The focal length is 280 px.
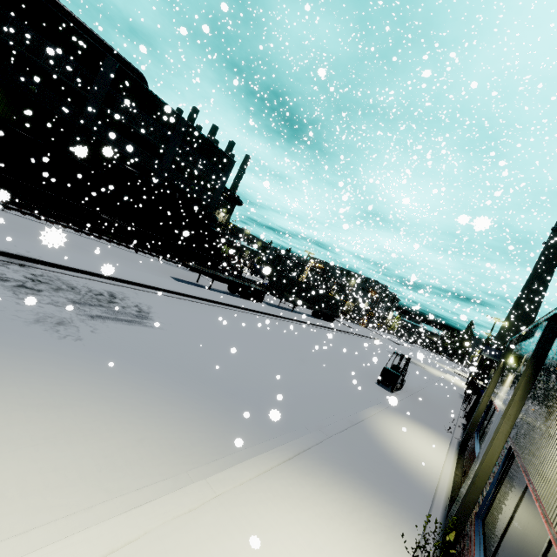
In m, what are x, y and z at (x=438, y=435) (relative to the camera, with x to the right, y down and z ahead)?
(6.74, 6.63, 11.76)

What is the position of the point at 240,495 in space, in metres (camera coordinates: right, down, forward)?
(-0.60, 3.44, 4.41)

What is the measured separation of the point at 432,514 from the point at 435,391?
1873 cm

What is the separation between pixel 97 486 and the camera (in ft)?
12.7

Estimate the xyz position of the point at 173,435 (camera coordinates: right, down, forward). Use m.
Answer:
(-2.04, 3.06, 5.42)

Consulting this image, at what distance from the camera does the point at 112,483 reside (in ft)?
13.1

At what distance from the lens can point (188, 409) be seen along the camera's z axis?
6.43m

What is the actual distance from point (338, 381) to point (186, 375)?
8.58m

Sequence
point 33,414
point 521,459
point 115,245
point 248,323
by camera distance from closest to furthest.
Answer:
point 521,459
point 33,414
point 248,323
point 115,245

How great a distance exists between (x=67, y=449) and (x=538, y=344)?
28.2ft

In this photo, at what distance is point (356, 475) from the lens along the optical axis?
6.33 m

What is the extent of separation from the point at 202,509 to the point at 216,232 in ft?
106

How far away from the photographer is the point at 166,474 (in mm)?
4512

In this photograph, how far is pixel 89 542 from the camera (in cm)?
294

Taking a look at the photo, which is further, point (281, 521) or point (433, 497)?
point (433, 497)

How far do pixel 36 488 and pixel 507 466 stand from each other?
738 cm

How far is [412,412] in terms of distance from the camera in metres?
13.4

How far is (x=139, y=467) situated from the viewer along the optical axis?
442 cm

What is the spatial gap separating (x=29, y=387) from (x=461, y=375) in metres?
66.6

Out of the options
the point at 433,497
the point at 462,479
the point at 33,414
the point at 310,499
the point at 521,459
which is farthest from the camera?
the point at 462,479

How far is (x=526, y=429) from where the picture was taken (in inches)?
180

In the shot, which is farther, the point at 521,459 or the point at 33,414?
the point at 33,414

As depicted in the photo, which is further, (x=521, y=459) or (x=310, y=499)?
(x=310, y=499)
